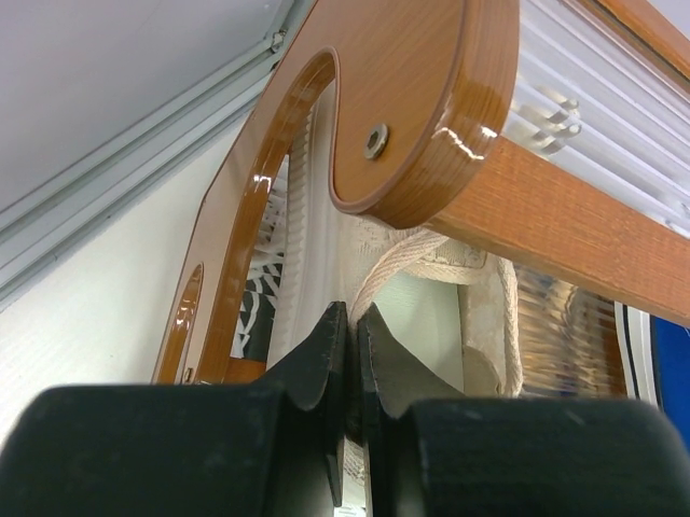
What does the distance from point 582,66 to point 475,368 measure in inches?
4.23

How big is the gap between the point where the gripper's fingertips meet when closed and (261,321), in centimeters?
13.2

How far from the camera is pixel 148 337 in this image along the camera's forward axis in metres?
0.306

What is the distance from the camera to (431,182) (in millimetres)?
65

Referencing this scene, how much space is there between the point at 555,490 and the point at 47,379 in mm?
328

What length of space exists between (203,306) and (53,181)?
223 millimetres

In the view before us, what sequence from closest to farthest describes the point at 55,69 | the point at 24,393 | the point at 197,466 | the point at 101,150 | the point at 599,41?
1. the point at 197,466
2. the point at 599,41
3. the point at 55,69
4. the point at 24,393
5. the point at 101,150

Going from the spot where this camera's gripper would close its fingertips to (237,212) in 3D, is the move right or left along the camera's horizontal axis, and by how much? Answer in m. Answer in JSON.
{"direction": "left", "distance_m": 0.048}

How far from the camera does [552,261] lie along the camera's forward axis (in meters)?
0.084

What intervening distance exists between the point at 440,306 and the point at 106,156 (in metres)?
0.309

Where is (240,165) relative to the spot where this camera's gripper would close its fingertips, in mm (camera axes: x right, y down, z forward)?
(-53, -64, 52)

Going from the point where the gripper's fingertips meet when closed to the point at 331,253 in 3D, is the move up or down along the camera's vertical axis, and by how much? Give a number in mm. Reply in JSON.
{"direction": "up", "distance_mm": 21}

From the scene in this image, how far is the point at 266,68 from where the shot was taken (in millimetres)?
450

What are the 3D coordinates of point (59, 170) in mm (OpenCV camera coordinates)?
(-222, -68, 319)

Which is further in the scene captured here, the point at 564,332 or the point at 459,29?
the point at 564,332

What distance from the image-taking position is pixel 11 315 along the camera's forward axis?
0.270 m

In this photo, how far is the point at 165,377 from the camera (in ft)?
0.889

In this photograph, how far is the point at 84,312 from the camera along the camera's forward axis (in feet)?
0.951

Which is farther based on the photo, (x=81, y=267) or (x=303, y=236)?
(x=81, y=267)

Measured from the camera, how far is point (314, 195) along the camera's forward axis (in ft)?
0.542

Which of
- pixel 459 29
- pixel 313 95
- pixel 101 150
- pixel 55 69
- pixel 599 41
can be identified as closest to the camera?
pixel 459 29

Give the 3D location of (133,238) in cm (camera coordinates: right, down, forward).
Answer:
(-16.4, -1.6, 31.7)

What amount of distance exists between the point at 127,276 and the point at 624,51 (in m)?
0.317

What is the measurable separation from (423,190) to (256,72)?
0.432m

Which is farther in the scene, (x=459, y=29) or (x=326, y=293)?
(x=326, y=293)

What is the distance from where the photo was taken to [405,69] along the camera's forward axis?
71 millimetres

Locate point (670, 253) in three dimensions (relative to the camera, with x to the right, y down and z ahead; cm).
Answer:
(7.8, -0.1, 10.1)
